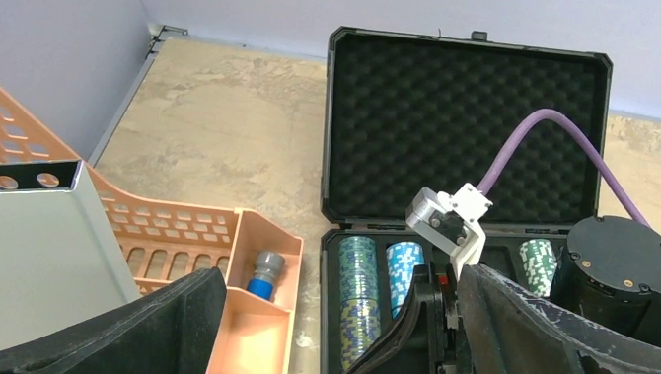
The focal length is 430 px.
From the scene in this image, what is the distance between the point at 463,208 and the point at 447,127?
24.2 centimetres

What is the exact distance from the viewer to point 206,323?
13.3 centimetres

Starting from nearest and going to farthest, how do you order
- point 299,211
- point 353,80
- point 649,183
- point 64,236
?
point 64,236, point 353,80, point 299,211, point 649,183

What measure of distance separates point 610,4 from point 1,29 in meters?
0.75

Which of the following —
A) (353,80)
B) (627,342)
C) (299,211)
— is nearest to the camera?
(627,342)

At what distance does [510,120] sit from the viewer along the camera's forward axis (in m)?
0.49

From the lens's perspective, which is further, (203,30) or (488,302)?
(203,30)

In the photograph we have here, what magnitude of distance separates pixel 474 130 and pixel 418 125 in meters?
0.07

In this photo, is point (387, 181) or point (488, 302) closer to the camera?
point (488, 302)

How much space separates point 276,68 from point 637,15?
1.791ft

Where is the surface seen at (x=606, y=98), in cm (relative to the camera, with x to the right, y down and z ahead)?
(32.5, -10.5, 47.4)

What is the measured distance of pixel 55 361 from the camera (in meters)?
0.07

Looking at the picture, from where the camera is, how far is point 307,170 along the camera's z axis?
0.57m

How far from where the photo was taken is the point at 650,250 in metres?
0.21

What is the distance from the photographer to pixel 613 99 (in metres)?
0.71

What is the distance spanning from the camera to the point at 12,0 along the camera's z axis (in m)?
0.45

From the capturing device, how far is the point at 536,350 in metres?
0.09

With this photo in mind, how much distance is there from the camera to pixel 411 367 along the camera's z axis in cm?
28.7

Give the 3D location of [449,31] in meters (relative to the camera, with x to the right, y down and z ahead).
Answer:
(0.186, -0.243, 0.656)

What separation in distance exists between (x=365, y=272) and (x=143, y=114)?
0.39 m

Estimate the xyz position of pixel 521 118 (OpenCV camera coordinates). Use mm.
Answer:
(227, -81, 488)

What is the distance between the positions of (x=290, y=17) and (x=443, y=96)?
32.0cm

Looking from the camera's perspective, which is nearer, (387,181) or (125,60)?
(387,181)
